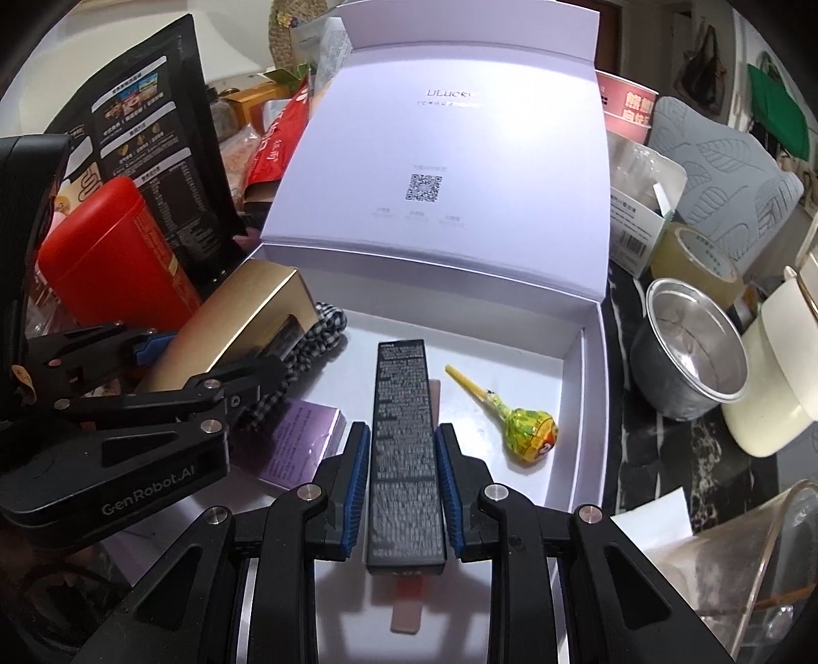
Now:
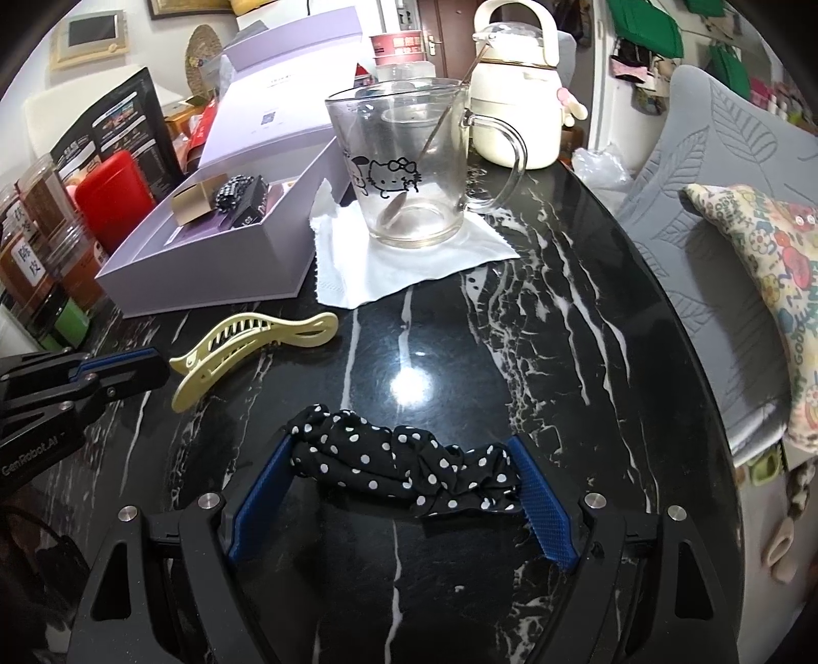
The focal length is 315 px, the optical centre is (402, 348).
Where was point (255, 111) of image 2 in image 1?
[391, 157]
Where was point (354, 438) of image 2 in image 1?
out of view
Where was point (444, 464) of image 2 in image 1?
out of view
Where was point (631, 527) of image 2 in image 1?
on the gripper
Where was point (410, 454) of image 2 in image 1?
out of view
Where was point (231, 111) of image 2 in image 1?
[336, 132]
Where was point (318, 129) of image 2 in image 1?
[542, 288]
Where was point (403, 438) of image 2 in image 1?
out of view
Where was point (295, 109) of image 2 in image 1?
[491, 195]
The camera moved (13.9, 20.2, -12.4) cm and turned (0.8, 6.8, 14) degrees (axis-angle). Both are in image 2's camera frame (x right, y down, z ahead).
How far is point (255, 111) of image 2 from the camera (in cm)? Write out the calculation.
In image 1: (391, 157)
Lens distortion: too large to triangulate
Estimated depth: about 29.7 cm
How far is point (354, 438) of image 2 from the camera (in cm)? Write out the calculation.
In image 1: out of view, so can't triangulate
Estimated depth: about 10.2 cm
